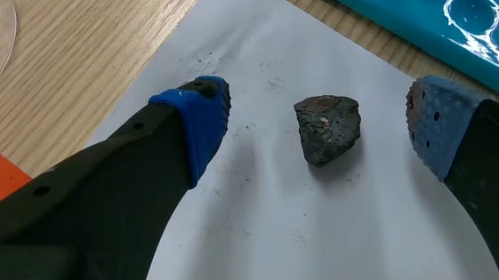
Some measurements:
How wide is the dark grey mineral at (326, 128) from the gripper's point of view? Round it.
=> 2 cm
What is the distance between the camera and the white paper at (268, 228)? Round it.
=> 12 cm
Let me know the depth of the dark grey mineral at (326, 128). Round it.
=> 12 cm
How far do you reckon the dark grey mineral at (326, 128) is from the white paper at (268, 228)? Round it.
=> 4 cm
